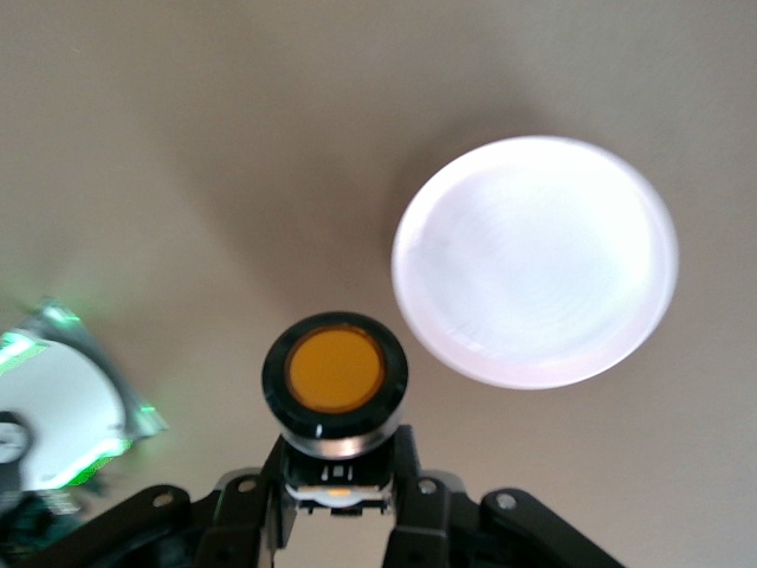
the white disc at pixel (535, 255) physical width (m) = 0.188
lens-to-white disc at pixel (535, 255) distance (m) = 0.324
